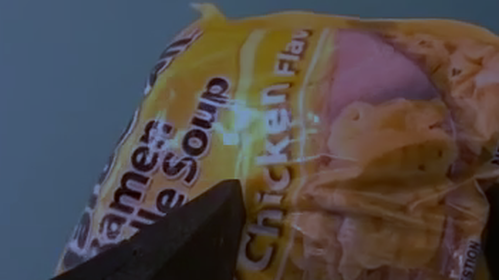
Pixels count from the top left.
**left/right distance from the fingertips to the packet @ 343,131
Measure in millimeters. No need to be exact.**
Left 5 mm.

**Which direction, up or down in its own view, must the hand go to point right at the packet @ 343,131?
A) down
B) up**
B

